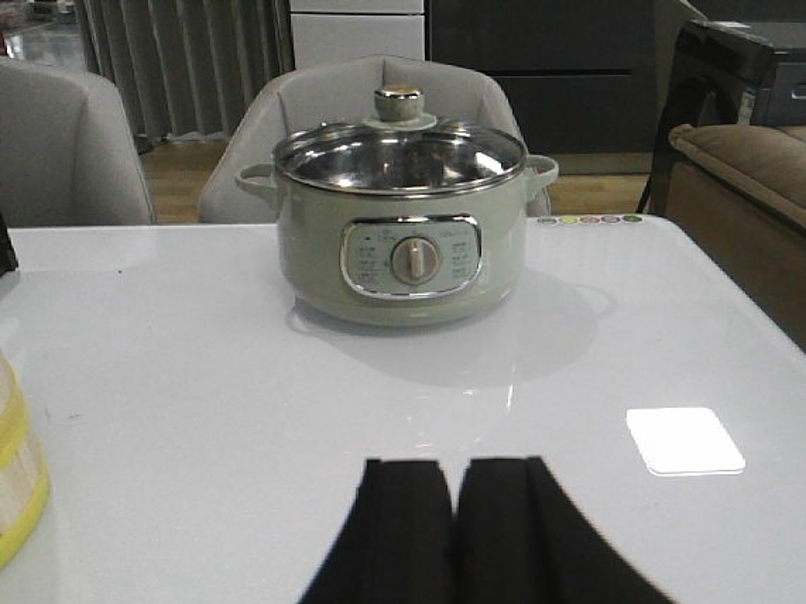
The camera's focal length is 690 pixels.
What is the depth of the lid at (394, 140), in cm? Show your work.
Actual size ≈ 23.0 cm
Endpoints: (289, 136), (523, 146)
Size in the image = sqrt((523 - 289)^2 + (146 - 136)^2) = 234 px
Distance from the camera = focal length * actual size / size in the image = 690 * 23.0 / 234 = 67.8 cm
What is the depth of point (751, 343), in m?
0.643
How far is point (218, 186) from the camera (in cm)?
93.8
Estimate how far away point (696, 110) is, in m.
2.051
